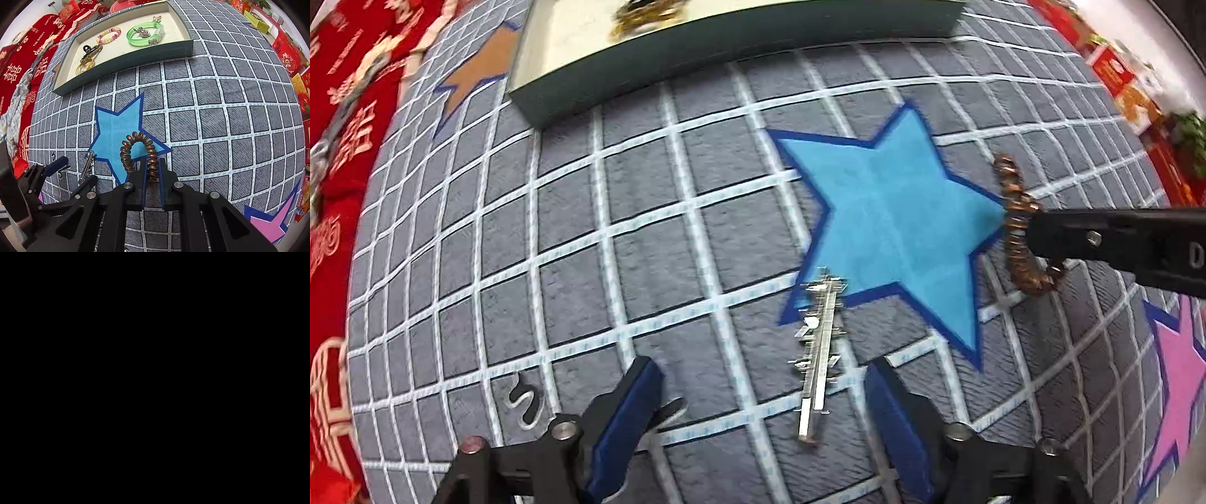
**Tell me the distance from the viewpoint to the spot at pixel (85, 109). Use cm.**
18.6cm

**Tell me the distance from the viewpoint to the dark green tray at (135, 56). Use cm.**
14.7cm

**Tell me the distance from the viewpoint to the spot at pixel (63, 72). Use cm.**
20.6cm

**Tell me the distance from the viewpoint to the spot at pixel (235, 102). Use cm.**
12.9cm

**Tell me the distance from the viewpoint to the spot at pixel (162, 52). Use cm.**
14.4cm

**Tell me the distance from the viewpoint to the spot at pixel (237, 196). Use cm.**
10.9cm

